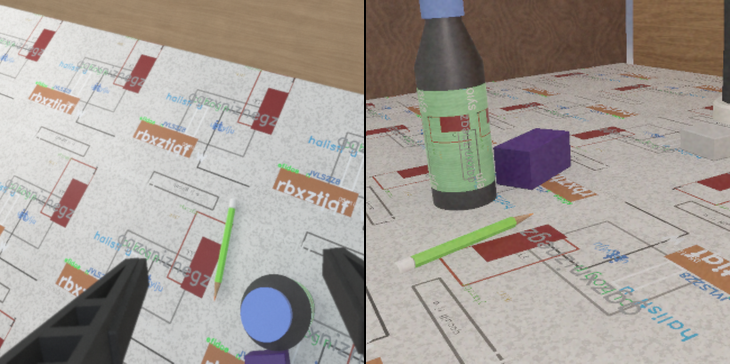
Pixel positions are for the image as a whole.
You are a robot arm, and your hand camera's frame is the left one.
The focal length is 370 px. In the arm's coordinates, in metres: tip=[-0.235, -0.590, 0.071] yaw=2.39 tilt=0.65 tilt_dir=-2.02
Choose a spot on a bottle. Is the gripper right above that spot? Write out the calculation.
Bottle: pixel (276, 311)
Going straight down, the gripper lands at: (283, 282)
Gap right in the image ≈ -0.003 m
Gap up in the image ≈ -0.018 m
Image right, in the arm's axes = (cos(yaw), sin(yaw)) = (cos(2.39), sin(2.39)) = (-0.731, 0.683)
Image up, in the arm's axes = (-sin(yaw), cos(yaw)) = (-0.683, -0.731)
Move = gap right × image right + gap up × image up = -0.003 × (-0.731, 0.683) + (-0.018) × (-0.683, -0.731) = (0.014, 0.011) m
Goal = tip + move = (-0.235, -0.590) + (0.014, 0.011) = (-0.221, -0.579) m
Distance to move = √(0.014² + 0.011²) = 0.018 m
Lined up (within 0.02 m)? 0.018 < 0.02, so yes
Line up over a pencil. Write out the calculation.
Pencil: pixel (224, 246)
Going straight down, the gripper lands at: (283, 282)
Gap right in the image ≈ -0.069 m
Gap up in the image ≈ 0.043 m
Image right, in the arm's axes = (cos(yaw), sin(yaw)) = (cos(2.39), sin(2.39)) = (-0.731, 0.683)
Image up, in the arm's axes = (-sin(yaw), cos(yaw)) = (-0.683, -0.731)
Move = gap right × image right + gap up × image up = -0.069 × (-0.731, 0.683) + 0.043 × (-0.683, -0.731) = (0.021, -0.079) m
Goal = tip + move = (-0.235, -0.590) + (0.021, -0.079) = (-0.214, -0.669) m
Distance to move = √(0.021² + (-0.079)²) = 0.082 m
Lined up to begin with (within 0.02 m)? 0.082 ≥ 0.02, so no
